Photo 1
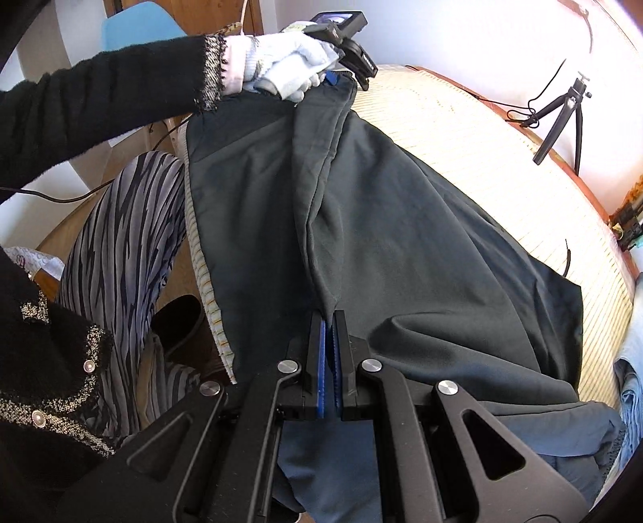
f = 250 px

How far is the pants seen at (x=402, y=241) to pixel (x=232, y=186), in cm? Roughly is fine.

17

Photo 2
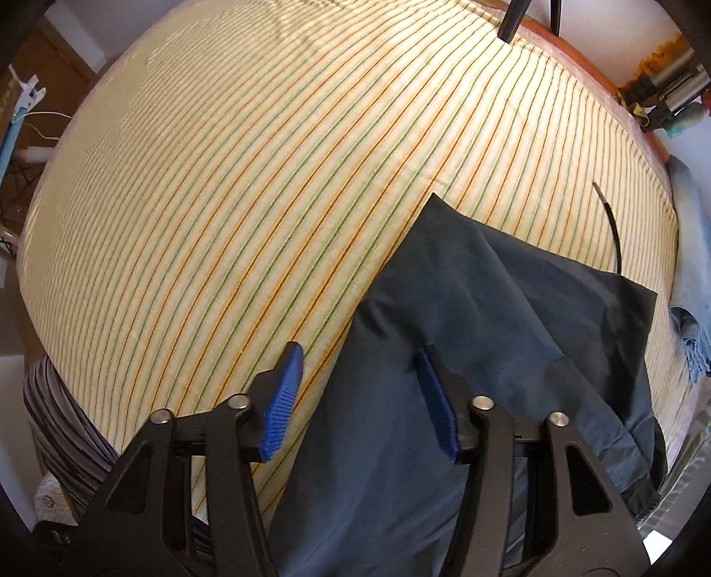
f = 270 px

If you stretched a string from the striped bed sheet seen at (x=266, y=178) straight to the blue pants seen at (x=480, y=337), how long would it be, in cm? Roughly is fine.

14

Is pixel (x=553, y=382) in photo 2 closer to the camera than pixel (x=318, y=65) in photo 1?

yes

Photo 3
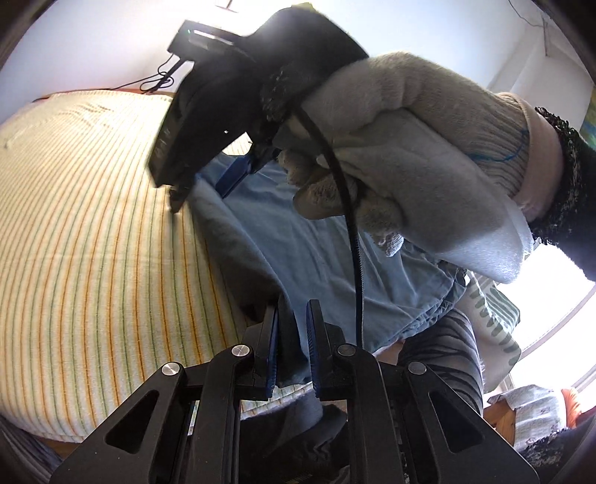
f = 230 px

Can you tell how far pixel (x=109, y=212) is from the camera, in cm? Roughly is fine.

15

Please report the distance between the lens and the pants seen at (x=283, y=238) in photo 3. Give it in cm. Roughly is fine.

22

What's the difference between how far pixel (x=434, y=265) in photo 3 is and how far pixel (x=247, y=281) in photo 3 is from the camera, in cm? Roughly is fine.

17

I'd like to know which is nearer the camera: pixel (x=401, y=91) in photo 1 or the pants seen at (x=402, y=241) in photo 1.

pants seen at (x=402, y=241) in photo 1

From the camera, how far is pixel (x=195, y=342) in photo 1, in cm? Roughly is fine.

47

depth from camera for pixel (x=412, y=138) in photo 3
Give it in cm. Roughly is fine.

6

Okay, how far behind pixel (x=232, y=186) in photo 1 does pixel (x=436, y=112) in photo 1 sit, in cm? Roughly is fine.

9

